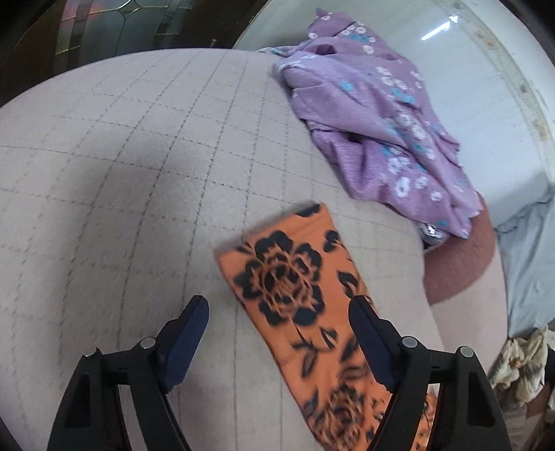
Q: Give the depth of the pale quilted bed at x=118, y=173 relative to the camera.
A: I'd say 0.110 m.
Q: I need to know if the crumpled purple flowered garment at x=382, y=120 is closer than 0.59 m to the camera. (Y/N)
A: Y
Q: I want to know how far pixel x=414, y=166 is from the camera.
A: About 0.261 m from the camera.
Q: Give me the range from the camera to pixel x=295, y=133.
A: About 0.239 m.
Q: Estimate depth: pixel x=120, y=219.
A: It's about 0.103 m away.
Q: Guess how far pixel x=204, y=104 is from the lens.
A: Roughly 0.177 m.
